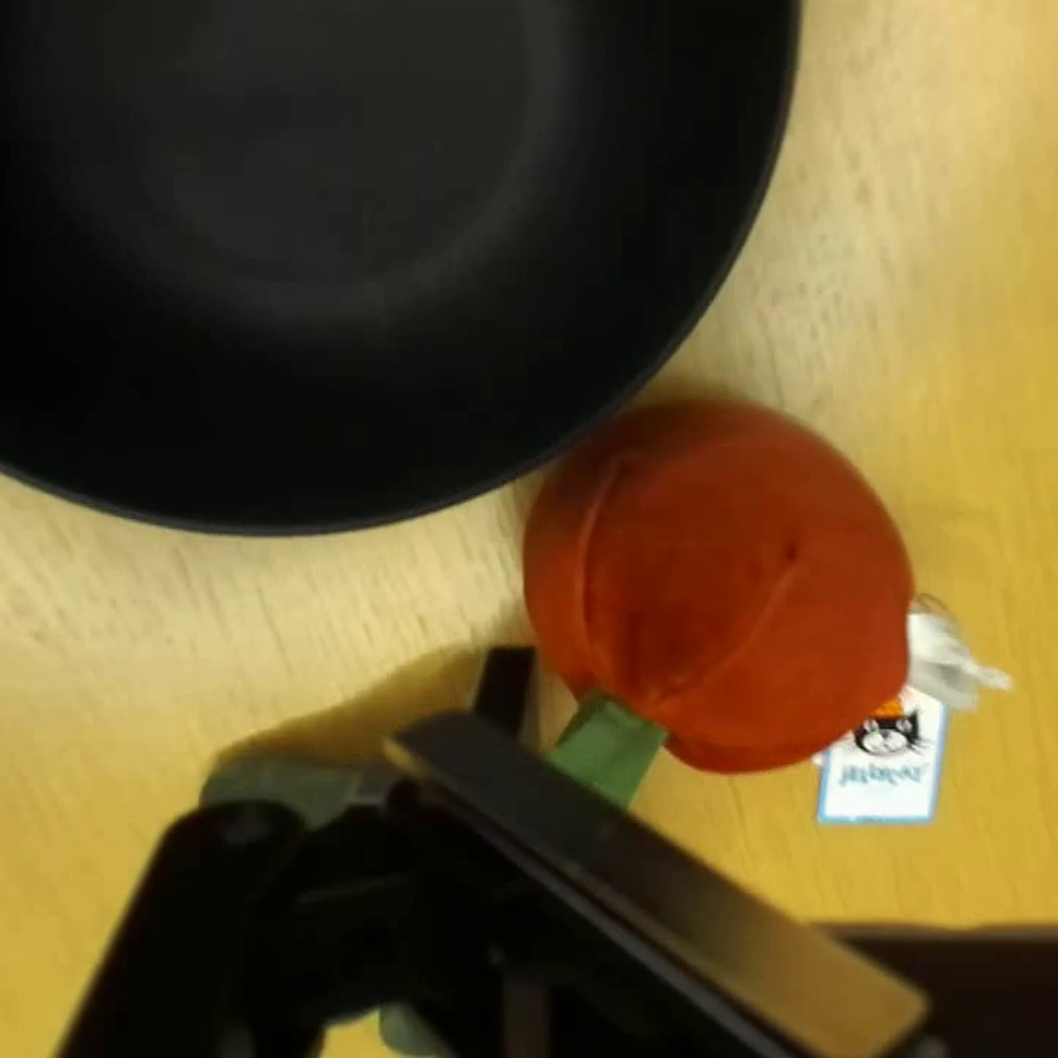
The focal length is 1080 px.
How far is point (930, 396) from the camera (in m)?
0.267
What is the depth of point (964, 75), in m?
0.247
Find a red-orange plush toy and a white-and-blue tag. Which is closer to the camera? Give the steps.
Red-orange plush toy: at (719, 582), depth ≈ 20.8 cm
White-and-blue tag: at (882, 761), depth ≈ 29.5 cm
Compare the depths: 20.8 < 29.5
Closer to the camera: red-orange plush toy
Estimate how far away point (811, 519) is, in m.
0.208
